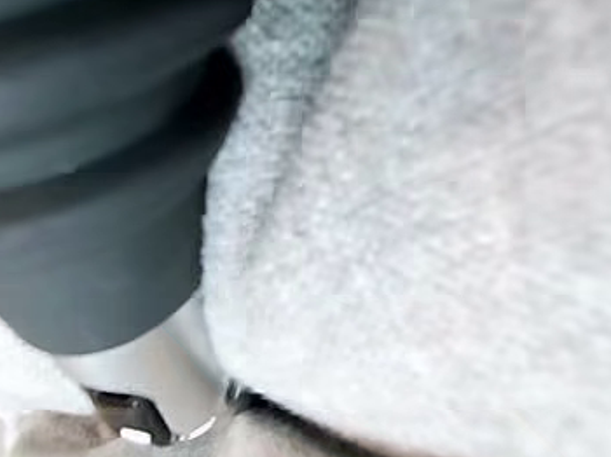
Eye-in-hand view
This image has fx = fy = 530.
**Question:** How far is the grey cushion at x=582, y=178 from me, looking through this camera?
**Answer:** Roughly 39 mm.

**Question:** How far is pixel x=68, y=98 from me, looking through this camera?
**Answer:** Roughly 40 mm.

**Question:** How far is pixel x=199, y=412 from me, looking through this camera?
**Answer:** Roughly 82 mm.

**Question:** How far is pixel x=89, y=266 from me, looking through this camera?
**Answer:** Roughly 53 mm.

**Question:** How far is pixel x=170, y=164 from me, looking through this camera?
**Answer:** Roughly 49 mm.

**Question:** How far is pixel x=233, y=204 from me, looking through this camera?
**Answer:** Roughly 61 mm.

